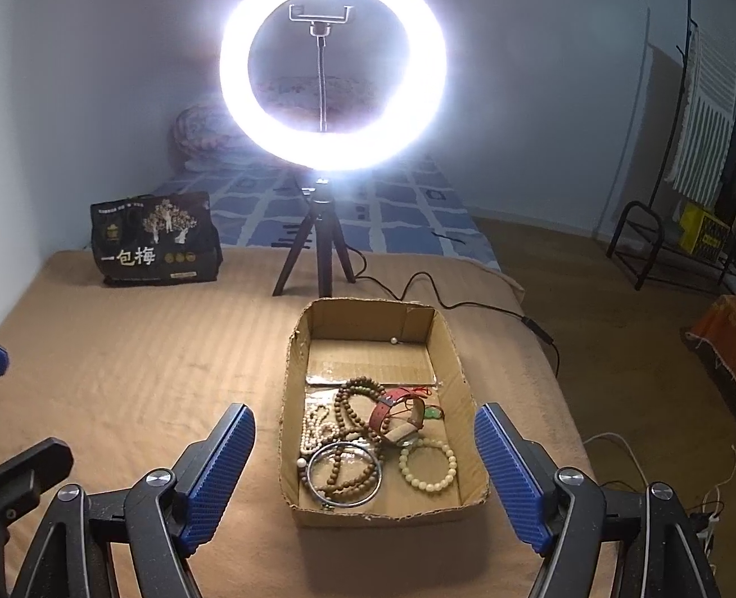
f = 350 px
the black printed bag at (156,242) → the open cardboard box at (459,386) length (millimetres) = 505
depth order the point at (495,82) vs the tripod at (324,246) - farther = point at (495,82)
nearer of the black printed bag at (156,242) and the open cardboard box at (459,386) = open cardboard box
